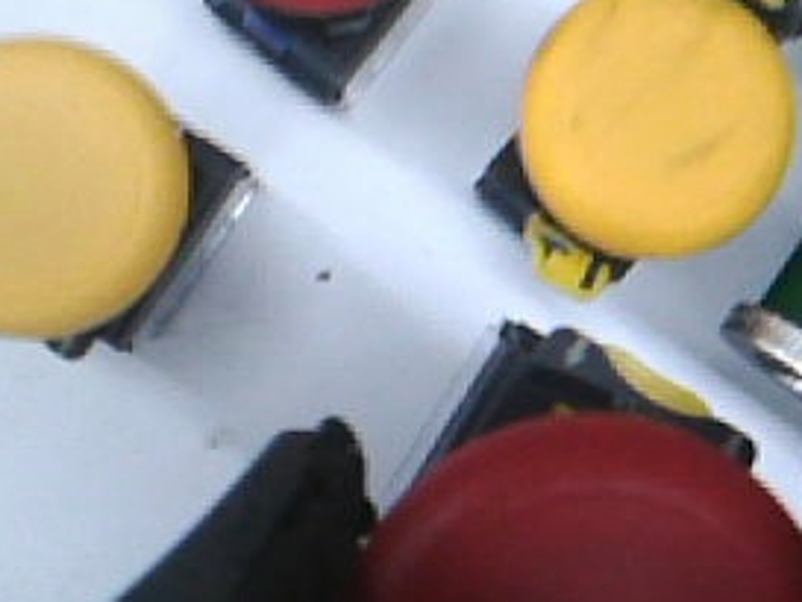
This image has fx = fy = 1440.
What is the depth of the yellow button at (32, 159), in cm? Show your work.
True span ≈ 3.8 cm
Endpoints: (32, 39), (32, 336)
Apparent span = 336 - 39 = 297 px
Distance = focal length · true span / apparent span = 1440 · 3.8 / 297 = 18.4 cm
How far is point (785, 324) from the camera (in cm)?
20.1
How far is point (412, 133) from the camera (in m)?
0.267
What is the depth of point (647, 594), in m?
0.107
